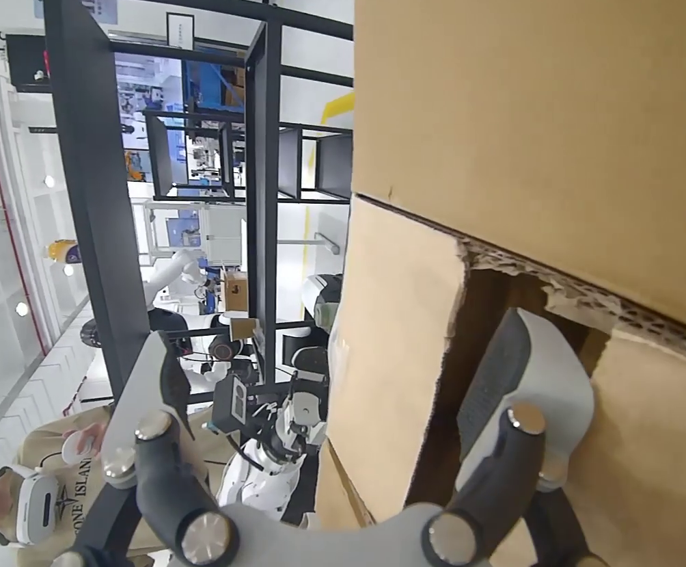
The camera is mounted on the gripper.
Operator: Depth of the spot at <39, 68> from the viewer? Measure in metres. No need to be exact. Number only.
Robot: 2.80
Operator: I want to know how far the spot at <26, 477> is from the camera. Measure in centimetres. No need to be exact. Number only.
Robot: 64
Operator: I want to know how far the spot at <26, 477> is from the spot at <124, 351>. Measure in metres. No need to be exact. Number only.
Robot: 0.34
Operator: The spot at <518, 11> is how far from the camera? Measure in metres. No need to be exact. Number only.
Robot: 0.09
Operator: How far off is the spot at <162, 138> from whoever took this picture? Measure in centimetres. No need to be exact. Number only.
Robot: 142
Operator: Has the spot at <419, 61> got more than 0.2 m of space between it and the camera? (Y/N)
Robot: N
